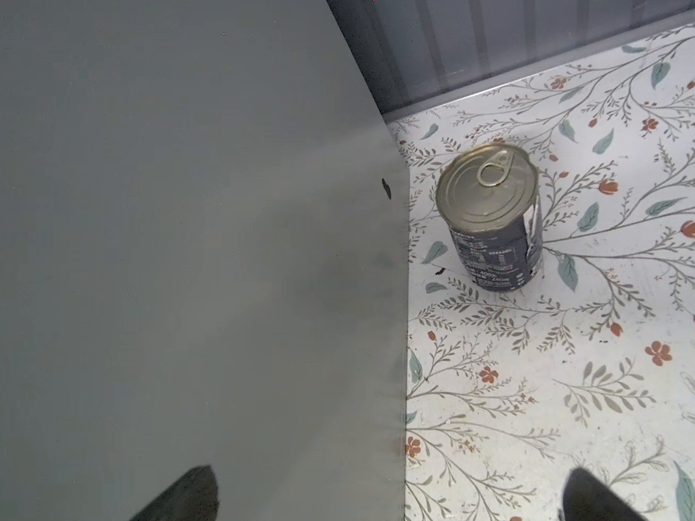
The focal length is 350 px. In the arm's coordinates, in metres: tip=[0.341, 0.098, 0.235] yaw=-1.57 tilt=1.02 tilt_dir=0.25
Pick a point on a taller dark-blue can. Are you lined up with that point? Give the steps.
Taller dark-blue can: at (496, 219)
Where the gripper would land if lowered vertically: (495, 491)
Gap right in the picture ≈ 0.038 m
Gap up in the picture ≈ 0.158 m
Picture right, in the arm's axes = (cos(yaw), sin(yaw)) = (cos(-1.57), sin(-1.57)) = (0.001, -1.000)
Picture up, in the arm's axes = (-sin(yaw), cos(yaw)) = (1.000, 0.001)
Move = gap right · picture right + gap up · picture up = 0.038 · (0.001, -1.000) + 0.158 · (1.000, 0.001) = (0.158, -0.038) m
Goal = tip + move = (0.341, 0.098) + (0.158, -0.038) = (0.499, 0.060) m
Length of the move = √(0.158² + (-0.038)²) = 0.163 m
Lined up (within 0.02 m)? 0.163 ≥ 0.02, so no
